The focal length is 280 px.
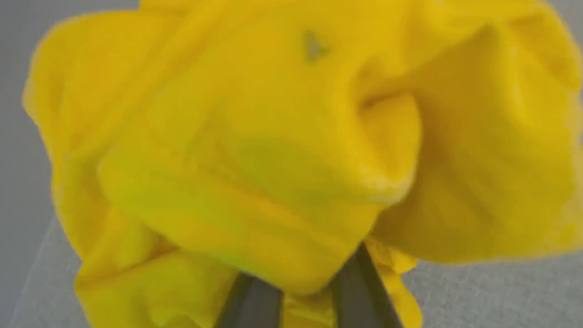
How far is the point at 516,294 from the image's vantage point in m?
0.120

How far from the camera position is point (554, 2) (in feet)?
0.500

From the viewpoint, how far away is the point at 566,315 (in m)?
0.116

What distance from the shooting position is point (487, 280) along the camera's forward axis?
0.403 feet

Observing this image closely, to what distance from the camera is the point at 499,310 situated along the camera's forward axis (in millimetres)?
120

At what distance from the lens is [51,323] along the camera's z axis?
0.157 meters

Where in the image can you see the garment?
(300, 143)

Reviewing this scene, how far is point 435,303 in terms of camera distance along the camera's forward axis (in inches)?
4.86
